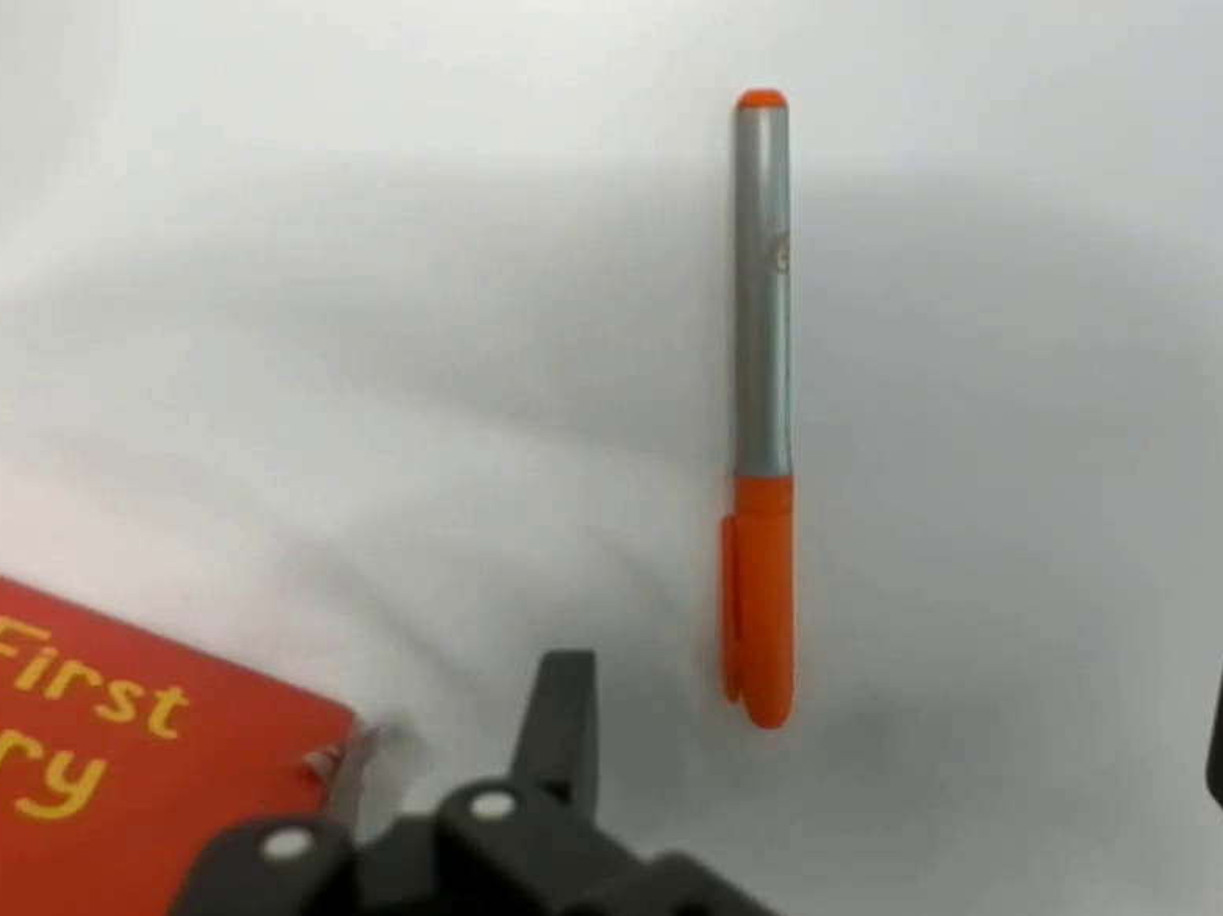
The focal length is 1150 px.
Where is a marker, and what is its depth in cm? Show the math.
Pixel: (763, 390)
Edge pixels: (757, 91), (757, 727)
Apparent size = 727 - 91 = 636 px
Real size ~ 13.9 cm
Depth = focal length * real size / apparent size = 1150 * 13.9 / 636 = 25.1 cm
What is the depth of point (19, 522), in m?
0.245
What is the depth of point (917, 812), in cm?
29.6
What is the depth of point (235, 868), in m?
0.104
